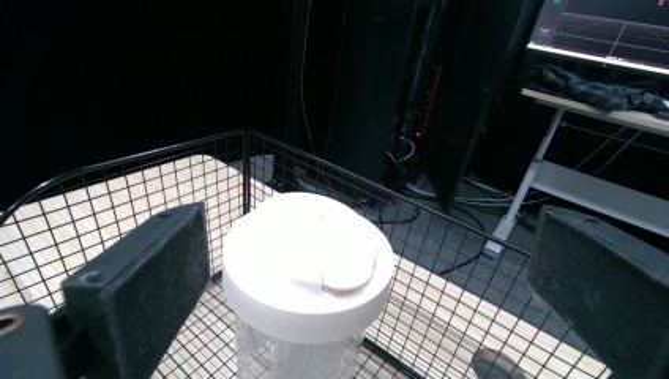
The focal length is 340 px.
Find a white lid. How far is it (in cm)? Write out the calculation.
Pixel: (308, 264)
Endpoints: (224, 268), (393, 268)
Size in the image = 393 - 224 = 169 px
Physical size: about 7.9 cm
Depth = focal length * physical size / size in the image = 340 * 7.9 / 169 = 15.9 cm
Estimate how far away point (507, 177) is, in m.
1.759
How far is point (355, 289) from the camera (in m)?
0.146
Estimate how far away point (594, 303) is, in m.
0.072
